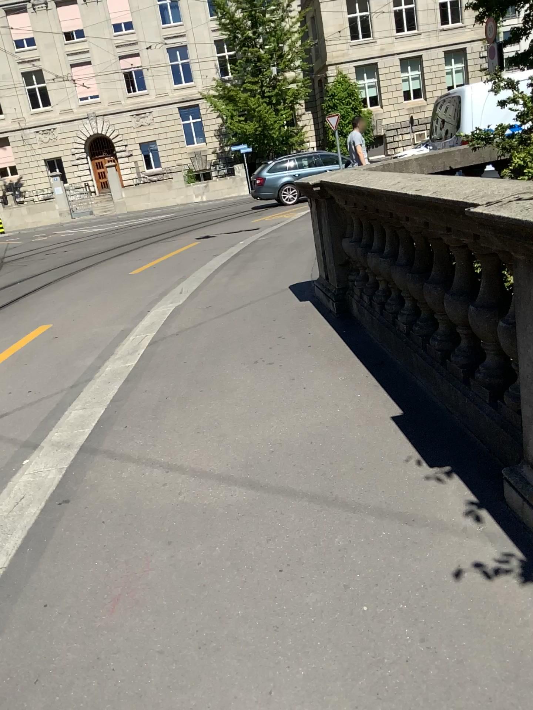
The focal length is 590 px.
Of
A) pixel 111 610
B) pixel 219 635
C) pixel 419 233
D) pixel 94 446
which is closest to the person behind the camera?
pixel 219 635

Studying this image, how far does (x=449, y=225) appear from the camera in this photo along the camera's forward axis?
2320 millimetres

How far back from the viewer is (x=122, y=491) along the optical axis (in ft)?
8.96

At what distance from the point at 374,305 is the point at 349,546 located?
230cm

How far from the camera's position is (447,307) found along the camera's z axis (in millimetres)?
2738

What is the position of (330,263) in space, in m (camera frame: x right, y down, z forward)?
(0.52, -0.73, 4.85)

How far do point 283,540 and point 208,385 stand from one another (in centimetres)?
176

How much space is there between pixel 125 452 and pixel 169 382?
36.5 inches

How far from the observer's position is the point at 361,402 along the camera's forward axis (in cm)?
315

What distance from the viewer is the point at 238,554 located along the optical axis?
214cm

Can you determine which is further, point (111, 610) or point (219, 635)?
point (111, 610)

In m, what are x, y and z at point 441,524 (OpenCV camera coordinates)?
(0.61, 0.60, 2.08)

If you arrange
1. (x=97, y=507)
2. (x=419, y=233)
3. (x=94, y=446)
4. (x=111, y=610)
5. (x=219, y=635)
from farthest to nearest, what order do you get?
1. (x=94, y=446)
2. (x=419, y=233)
3. (x=97, y=507)
4. (x=111, y=610)
5. (x=219, y=635)

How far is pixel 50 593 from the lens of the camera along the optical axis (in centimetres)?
215

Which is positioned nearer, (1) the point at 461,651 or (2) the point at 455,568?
(1) the point at 461,651

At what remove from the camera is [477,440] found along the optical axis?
247 cm

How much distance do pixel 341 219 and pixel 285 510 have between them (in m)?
2.77

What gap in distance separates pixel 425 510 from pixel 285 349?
2.16 metres

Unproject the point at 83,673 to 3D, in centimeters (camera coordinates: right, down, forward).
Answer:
(-55, 96, 176)

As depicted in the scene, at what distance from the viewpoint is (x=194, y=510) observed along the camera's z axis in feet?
8.09

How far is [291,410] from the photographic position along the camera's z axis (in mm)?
3225

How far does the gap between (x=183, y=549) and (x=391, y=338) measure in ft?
6.66

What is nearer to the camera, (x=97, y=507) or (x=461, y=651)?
(x=461, y=651)
